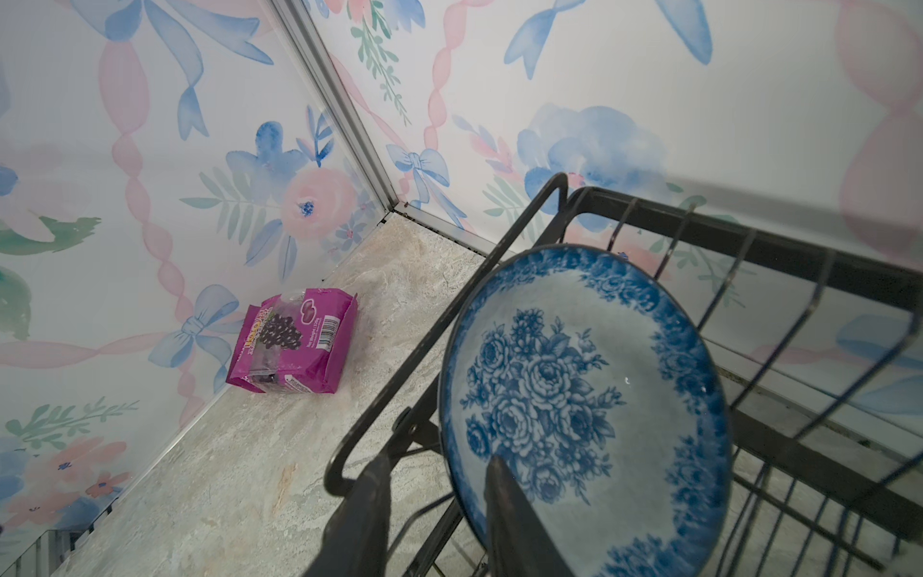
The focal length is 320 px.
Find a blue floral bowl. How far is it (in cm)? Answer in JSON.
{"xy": [581, 389], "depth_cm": 14.9}
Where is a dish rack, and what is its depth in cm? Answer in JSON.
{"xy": [780, 251], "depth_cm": 14.0}
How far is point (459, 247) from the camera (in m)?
0.529
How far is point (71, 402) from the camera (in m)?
0.431
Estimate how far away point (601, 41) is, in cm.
24.0
